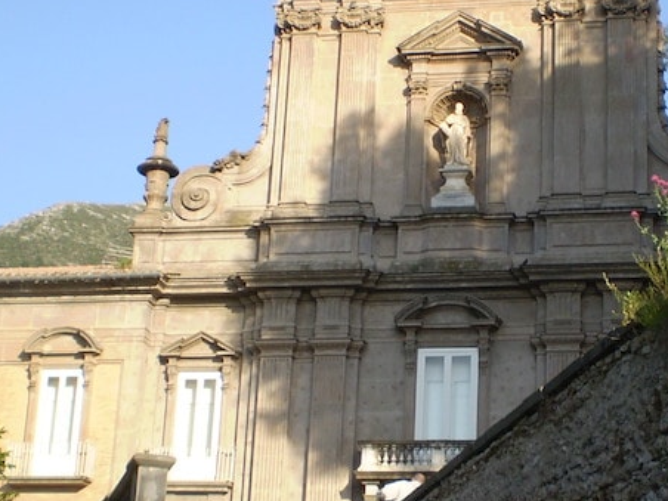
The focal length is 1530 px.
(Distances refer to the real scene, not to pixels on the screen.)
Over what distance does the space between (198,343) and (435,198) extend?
4998mm

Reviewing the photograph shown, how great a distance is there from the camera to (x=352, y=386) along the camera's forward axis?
2650 centimetres

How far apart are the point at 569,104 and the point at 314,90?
484 centimetres

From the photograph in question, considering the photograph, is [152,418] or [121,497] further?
[152,418]

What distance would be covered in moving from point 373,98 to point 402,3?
208 cm

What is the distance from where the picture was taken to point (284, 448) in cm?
2640

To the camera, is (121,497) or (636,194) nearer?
(121,497)

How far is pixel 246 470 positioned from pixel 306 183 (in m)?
5.36

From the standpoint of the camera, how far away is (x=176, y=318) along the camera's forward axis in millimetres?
28176

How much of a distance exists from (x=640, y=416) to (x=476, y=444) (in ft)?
11.2

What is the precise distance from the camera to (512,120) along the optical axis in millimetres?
27971

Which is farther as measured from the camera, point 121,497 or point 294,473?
point 294,473

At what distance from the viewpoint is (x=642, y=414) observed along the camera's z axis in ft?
33.9

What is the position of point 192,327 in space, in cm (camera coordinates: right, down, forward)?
(-256, 139, 2804)

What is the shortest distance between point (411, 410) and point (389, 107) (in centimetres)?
593

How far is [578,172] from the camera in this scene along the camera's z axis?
27.0 m

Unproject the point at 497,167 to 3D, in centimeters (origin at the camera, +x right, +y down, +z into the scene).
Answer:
(297, -151, 2767)

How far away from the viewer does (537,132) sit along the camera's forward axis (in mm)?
27782

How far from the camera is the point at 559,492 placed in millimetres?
11445

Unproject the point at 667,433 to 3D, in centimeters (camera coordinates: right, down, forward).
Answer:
(217, 119, 989)

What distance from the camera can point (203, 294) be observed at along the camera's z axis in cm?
2791
